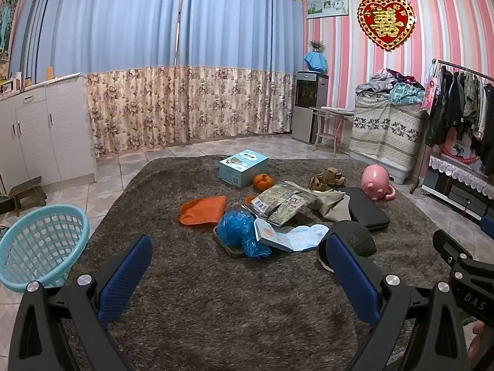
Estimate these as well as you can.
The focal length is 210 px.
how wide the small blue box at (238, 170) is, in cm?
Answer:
12.5 cm
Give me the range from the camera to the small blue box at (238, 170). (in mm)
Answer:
485 mm
